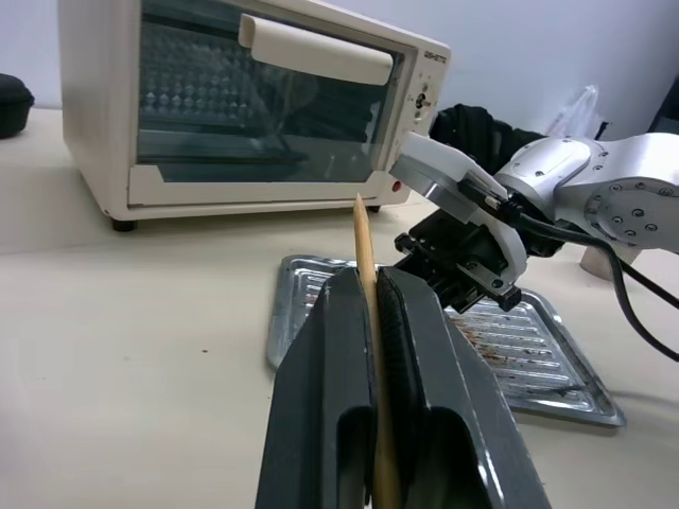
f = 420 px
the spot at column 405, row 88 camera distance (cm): 41.4
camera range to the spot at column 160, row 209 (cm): 35.3
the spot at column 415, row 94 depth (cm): 42.3
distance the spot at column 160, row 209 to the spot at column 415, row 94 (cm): 27.0
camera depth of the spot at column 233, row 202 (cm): 39.1
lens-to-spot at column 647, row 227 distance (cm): 25.2
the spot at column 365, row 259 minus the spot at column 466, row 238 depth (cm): -16.8
